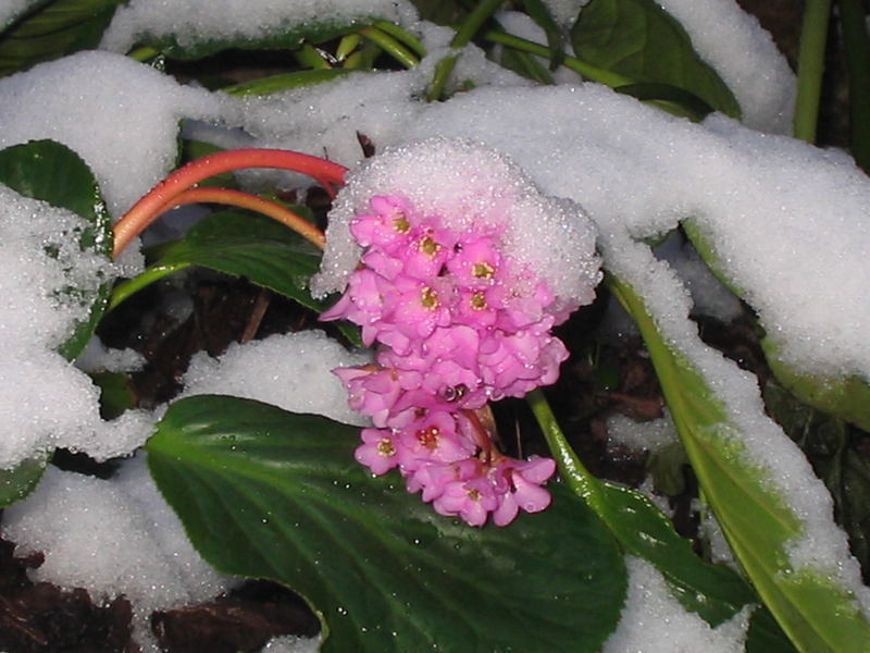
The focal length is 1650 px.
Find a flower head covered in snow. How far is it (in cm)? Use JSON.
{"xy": [458, 323], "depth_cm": 41.8}
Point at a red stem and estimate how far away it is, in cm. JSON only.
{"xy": [213, 169], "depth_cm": 46.4}
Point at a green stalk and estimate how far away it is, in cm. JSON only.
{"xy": [566, 62], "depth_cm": 60.2}
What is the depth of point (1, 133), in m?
0.527
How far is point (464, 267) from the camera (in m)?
0.414
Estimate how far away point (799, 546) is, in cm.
46.4
